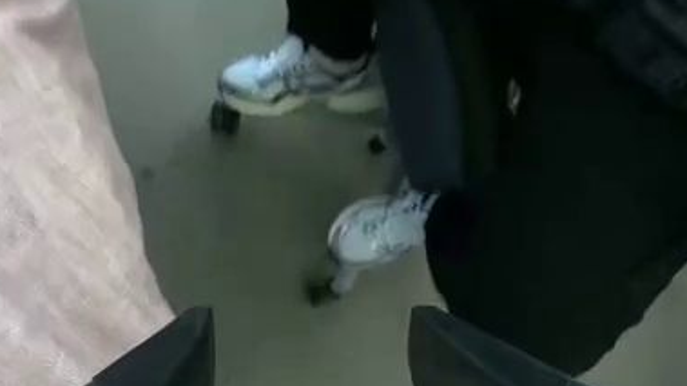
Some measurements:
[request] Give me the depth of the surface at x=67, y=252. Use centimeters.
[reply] It's 17.5 cm away.
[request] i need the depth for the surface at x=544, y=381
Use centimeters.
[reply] I'd say 7.7 cm.
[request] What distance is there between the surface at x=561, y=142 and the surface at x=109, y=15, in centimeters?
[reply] Estimated: 88.0 cm.
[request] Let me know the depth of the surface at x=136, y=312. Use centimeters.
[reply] About 18.0 cm.
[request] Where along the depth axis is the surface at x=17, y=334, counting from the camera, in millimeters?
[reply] Somewhere near 159 mm.
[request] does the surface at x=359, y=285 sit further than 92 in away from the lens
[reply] no
